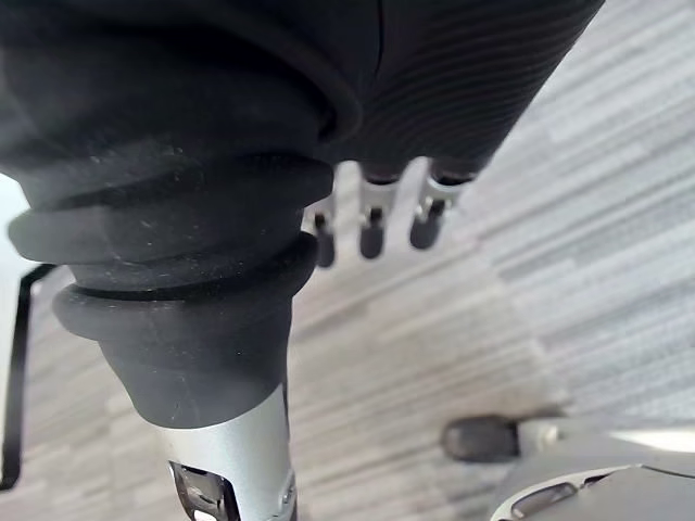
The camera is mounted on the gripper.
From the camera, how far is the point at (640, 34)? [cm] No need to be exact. 57 cm
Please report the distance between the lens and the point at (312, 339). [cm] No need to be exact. 62 cm
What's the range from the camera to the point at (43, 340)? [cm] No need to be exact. 93 cm
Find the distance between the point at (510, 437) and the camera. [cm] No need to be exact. 47 cm
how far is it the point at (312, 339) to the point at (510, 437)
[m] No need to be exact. 0.35 m
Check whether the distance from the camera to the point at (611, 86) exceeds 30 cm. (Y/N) Y
